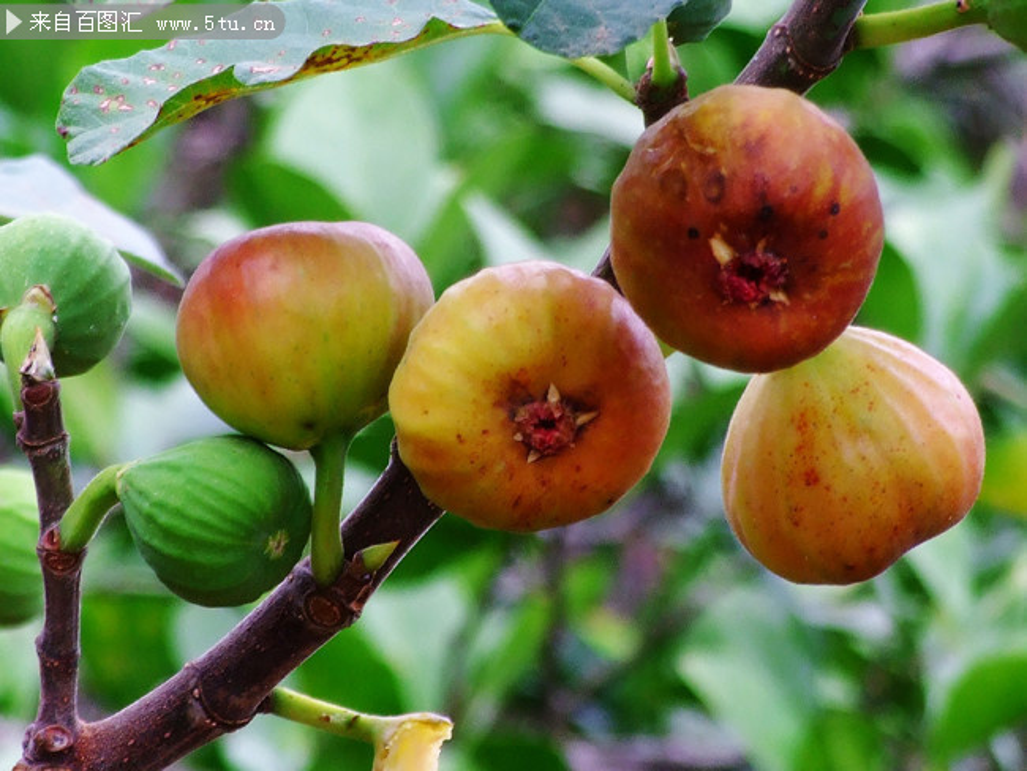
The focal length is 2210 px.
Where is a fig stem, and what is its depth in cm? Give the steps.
Location: (343, 716)
Opposite edges: (267, 705), (451, 724)
Apparent size = sqrt((451 - 267)^2 + (724 - 705)^2) = 185 px
Physical size ≈ 3.3 cm
Depth = focal length * physical size / apparent size = 2210 * 3.3 / 185 = 39.4 cm
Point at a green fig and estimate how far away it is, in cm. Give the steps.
Location: (217, 517)
Opposite edges: (117, 495), (307, 537)
Apparent size = sqrt((307 - 117)^2 + (537 - 495)^2) = 195 px
Physical size ≈ 3.3 cm
Depth = focal length * physical size / apparent size = 2210 * 3.3 / 195 = 37.4 cm
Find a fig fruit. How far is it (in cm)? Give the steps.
Location: (746, 229)
Opposite edges: (733, 84), (759, 368)
Apparent size = sqrt((759 - 733)^2 + (368 - 84)^2) = 285 px
Physical size ≈ 4.6 cm
Depth = focal length * physical size / apparent size = 2210 * 4.6 / 285 = 35.7 cm
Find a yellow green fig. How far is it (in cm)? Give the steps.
Location: (528, 397)
Opposite edges: (398, 451), (658, 346)
Apparent size = sqrt((658 - 398)^2 + (451 - 346)^2) = 280 px
Physical size ≈ 4.7 cm
Depth = focal length * physical size / apparent size = 2210 * 4.7 / 280 = 37.1 cm
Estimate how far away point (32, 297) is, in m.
0.392
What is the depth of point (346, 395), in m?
0.390
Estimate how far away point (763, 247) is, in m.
0.355
